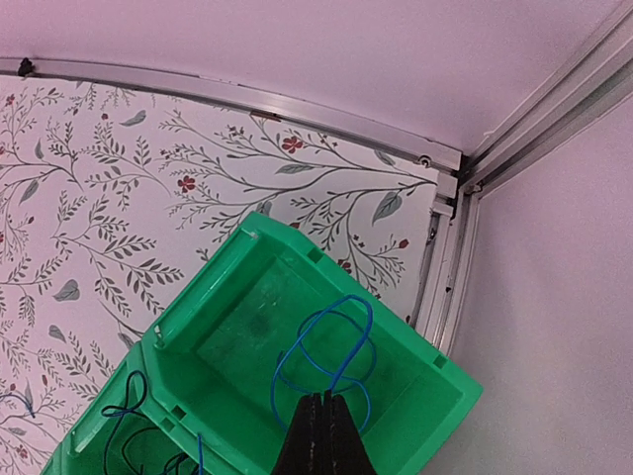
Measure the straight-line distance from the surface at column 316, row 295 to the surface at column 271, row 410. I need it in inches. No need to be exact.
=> 4 in
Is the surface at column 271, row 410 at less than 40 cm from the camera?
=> yes
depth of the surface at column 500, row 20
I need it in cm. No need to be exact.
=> 15 cm
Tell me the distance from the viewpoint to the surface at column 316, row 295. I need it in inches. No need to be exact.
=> 10 in
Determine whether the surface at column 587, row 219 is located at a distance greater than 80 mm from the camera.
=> yes
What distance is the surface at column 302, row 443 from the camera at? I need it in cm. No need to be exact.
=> 7 cm
